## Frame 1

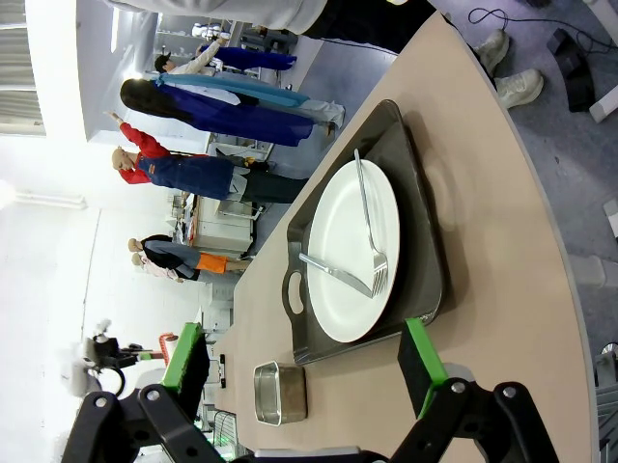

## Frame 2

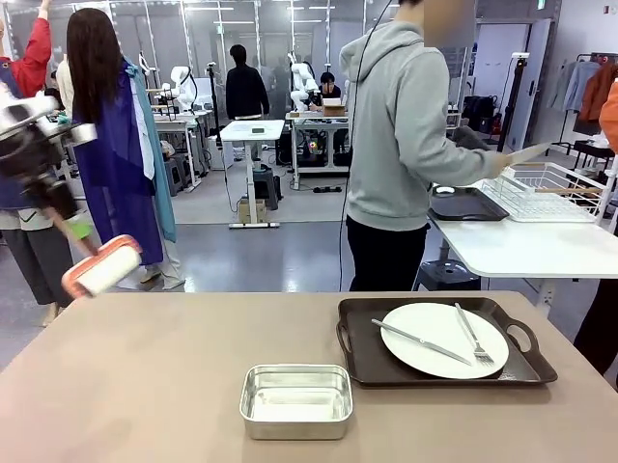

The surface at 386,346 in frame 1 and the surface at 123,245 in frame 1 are 4.6 meters apart.
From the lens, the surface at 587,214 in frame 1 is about 0.8 meters away.
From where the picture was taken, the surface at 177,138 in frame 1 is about 3.9 meters away.
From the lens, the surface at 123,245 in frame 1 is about 4.2 meters away.
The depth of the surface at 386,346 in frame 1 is 0.4 meters.
